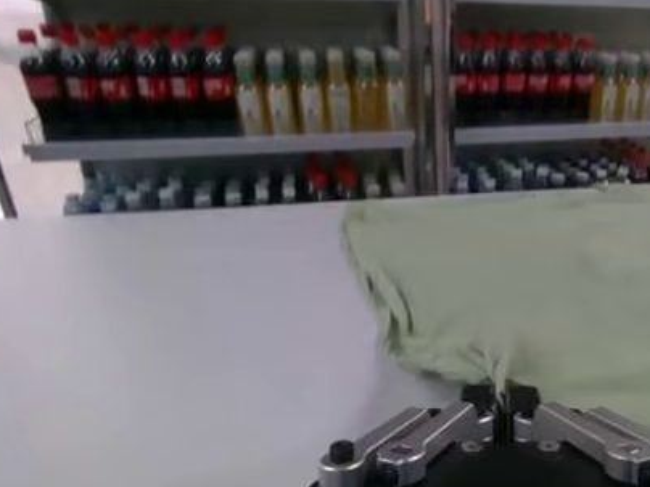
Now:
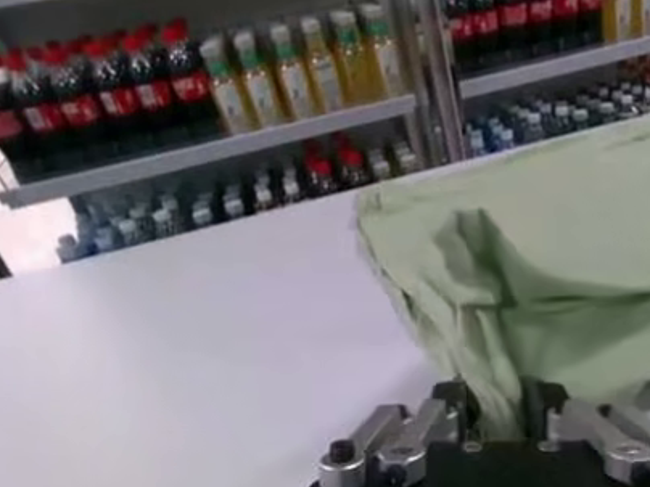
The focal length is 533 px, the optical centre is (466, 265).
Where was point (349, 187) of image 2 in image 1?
[342, 199]
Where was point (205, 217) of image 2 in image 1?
[205, 202]
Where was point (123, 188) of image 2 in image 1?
[132, 163]
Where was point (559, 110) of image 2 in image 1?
[540, 170]
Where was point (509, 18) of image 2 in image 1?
[509, 84]
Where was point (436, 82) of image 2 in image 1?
[437, 126]
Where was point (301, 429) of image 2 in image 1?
[277, 343]
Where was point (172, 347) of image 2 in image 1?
[190, 283]
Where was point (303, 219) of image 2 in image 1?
[296, 218]
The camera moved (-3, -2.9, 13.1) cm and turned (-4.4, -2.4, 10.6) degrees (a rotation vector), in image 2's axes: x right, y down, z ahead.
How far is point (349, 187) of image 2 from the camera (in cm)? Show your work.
In image 1: (342, 199)
Lens distortion: small
Without the rotation = (342, 199) rotated by (4.4, 2.4, -10.6) degrees = (350, 180)
Parallax in y = 180 - 187 = -7 px, too small to triangulate
Depth by eye ≈ 130.8 cm
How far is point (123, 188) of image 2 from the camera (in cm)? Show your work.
In image 1: (132, 163)
Lens distortion: small
Without the rotation = (132, 163) rotated by (4.4, 2.4, -10.6) degrees = (142, 184)
Parallax in x = 142 - 123 = 19 px
Pixels from centre = 142 - 466 = -324 px
Depth = (focal length · move right - pixels from centre · move ahead) / parallax = (533 · (-3) - (-324) · 13.1) / 19 = (-1599 - (-4244.4)) / 19 = 2645.4 / 19 = 139.2 cm
